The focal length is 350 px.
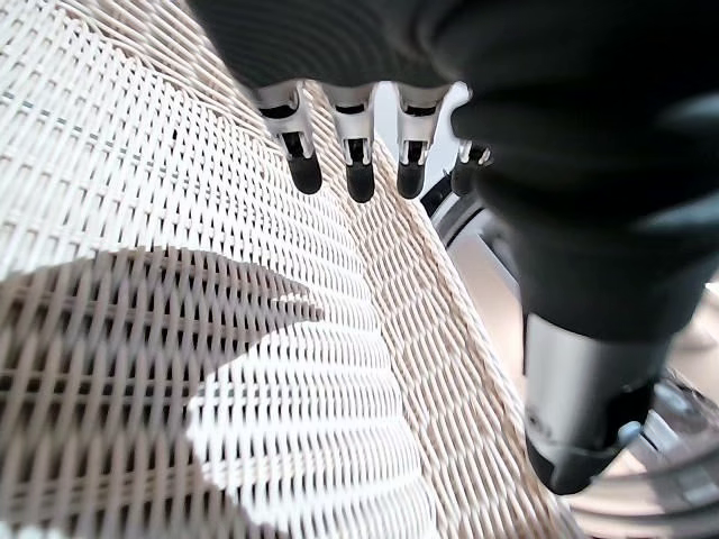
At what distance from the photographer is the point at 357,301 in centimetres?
25.0

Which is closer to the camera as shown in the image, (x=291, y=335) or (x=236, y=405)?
(x=236, y=405)

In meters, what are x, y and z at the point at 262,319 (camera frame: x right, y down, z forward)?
(-0.052, 0.015, 0.175)

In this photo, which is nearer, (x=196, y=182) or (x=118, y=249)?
(x=118, y=249)

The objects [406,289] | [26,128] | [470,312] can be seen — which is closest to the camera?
[26,128]

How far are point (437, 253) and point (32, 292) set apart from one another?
0.218 m

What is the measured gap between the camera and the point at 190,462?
11.7 cm

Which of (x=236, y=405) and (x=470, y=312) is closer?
(x=236, y=405)

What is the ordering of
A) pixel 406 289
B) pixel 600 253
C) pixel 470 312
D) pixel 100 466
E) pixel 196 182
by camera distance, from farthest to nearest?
pixel 406 289, pixel 470 312, pixel 196 182, pixel 100 466, pixel 600 253

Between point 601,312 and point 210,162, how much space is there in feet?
0.708

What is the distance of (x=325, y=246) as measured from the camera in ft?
0.846

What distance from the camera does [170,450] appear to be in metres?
0.114

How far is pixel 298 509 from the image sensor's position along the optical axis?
0.445ft

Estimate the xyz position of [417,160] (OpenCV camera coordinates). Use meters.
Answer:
(0.021, -0.055, 0.148)

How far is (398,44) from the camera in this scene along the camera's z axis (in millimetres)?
62

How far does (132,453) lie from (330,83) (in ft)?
0.382

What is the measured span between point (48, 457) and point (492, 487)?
18.6 centimetres

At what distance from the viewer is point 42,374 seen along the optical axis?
0.324ft

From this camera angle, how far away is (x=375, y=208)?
1.002ft

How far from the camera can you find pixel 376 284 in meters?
0.270

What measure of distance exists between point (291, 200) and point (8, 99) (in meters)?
0.150

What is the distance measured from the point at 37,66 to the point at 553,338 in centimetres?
21.8

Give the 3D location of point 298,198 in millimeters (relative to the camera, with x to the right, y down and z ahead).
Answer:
(-52, -69, 265)
